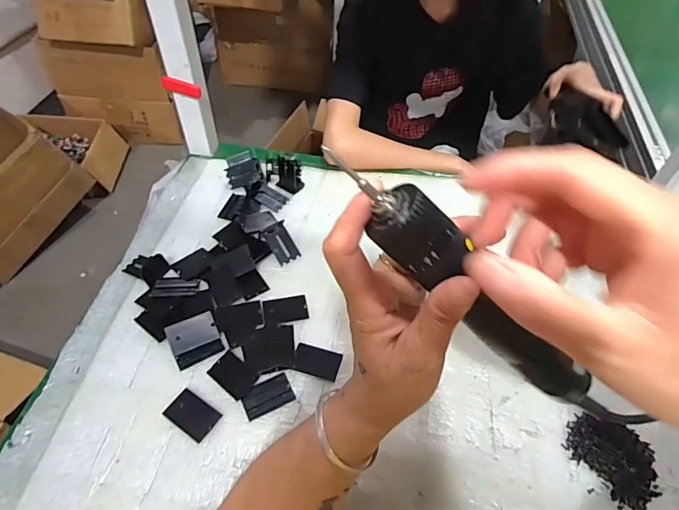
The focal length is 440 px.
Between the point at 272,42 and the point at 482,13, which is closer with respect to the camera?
the point at 482,13

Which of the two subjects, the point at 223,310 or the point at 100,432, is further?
the point at 223,310

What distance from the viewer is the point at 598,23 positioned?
114.1 cm

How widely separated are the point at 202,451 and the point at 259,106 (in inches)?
84.70

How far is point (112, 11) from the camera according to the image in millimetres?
1528

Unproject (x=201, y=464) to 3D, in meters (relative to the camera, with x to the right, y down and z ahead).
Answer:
(-0.138, 0.210, 0.439)

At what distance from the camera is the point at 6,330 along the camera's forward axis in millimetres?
1589

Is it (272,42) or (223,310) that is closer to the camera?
(223,310)

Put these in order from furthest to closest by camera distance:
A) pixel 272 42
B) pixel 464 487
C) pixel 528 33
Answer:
pixel 272 42, pixel 528 33, pixel 464 487

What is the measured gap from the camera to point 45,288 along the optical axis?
1.66m

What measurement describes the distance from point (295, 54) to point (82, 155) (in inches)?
42.16

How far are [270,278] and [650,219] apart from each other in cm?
49.6

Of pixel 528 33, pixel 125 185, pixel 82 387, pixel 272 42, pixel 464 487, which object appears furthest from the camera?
pixel 272 42

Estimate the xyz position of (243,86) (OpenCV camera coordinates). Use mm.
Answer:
(-501, -880, 2286)

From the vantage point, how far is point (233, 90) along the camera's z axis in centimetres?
234.1

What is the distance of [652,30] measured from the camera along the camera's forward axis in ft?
7.02

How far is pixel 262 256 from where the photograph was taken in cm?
61.6

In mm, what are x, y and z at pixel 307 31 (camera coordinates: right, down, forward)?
(-148, -1046, 2049)

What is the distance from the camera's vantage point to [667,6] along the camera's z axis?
2066 mm

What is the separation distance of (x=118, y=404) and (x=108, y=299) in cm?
14.7

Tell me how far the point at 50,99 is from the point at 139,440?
206.7 cm

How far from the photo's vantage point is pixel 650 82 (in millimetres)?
2231

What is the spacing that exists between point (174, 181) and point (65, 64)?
4.599 ft
